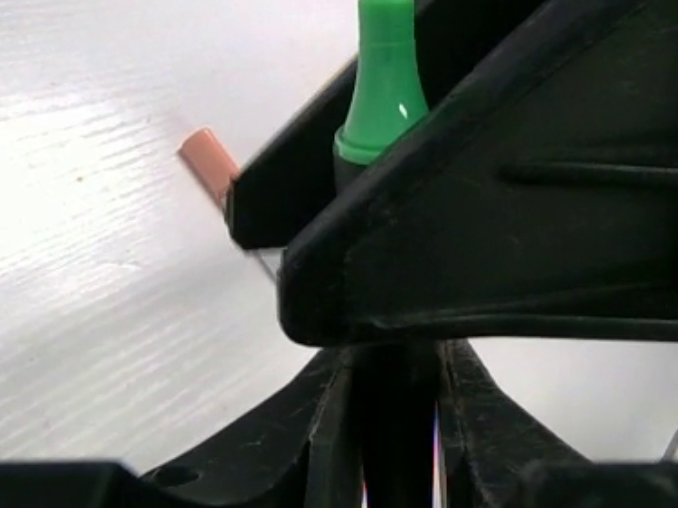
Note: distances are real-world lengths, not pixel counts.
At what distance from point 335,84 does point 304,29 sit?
0.687 ft

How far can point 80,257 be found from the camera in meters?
0.23

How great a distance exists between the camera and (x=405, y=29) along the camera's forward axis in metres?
0.10

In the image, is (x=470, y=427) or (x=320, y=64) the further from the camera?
(x=320, y=64)

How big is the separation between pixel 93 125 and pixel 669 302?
204 millimetres

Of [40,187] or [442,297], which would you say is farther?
[40,187]

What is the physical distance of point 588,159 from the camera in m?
0.09

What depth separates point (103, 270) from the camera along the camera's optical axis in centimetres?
23.3

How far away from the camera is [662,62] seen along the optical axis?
9.1 cm

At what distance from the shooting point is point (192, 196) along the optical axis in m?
0.26

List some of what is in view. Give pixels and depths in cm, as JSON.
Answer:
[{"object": "highlighter", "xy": [384, 94], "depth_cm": 9.9}]

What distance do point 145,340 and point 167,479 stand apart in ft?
0.54

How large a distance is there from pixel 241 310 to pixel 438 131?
0.18m

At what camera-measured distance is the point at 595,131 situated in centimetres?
9.2

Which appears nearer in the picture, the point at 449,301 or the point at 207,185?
the point at 449,301

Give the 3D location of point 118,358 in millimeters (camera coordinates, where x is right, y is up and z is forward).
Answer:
(-67, -32, 226)

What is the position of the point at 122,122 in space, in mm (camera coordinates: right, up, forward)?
(-74, 45, 256)

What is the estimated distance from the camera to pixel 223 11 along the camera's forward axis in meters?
0.30
